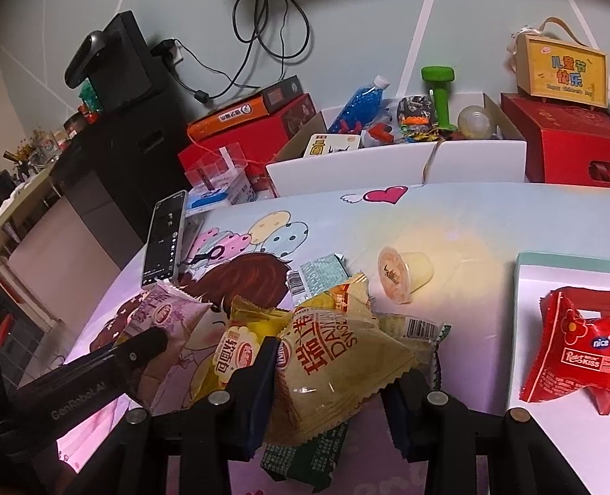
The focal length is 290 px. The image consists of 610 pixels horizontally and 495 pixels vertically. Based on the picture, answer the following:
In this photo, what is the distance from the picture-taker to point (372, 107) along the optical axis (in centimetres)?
55.6

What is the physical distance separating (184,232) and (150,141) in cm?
34.0

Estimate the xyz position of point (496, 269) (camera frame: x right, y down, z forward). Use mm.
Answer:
(168, 17, 211)

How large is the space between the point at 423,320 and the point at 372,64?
1.994 feet

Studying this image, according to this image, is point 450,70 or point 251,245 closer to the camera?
point 251,245

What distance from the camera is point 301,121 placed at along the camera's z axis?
61.0 centimetres

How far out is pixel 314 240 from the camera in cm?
32.7

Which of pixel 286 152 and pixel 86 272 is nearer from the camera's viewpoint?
pixel 286 152

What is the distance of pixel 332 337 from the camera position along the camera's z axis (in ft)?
0.325

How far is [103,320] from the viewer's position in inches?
14.10

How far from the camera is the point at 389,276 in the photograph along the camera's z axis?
0.232 meters

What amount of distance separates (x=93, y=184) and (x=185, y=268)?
1.344 feet

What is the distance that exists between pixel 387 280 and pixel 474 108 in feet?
1.206

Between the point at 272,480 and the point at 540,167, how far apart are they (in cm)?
50.6

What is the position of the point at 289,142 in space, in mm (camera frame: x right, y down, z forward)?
(-32, -209, 541)

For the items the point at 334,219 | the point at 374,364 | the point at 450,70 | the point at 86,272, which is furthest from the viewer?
the point at 86,272

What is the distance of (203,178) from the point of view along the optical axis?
54.8 centimetres

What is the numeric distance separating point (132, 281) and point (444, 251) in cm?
45.5

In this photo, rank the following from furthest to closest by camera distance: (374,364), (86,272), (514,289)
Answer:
(86,272) → (514,289) → (374,364)

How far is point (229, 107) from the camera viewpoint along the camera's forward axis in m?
0.562

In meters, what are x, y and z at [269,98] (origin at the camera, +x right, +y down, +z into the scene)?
(-0.078, -0.310, 0.532)

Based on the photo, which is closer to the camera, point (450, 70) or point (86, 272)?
point (450, 70)

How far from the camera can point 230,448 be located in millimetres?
60
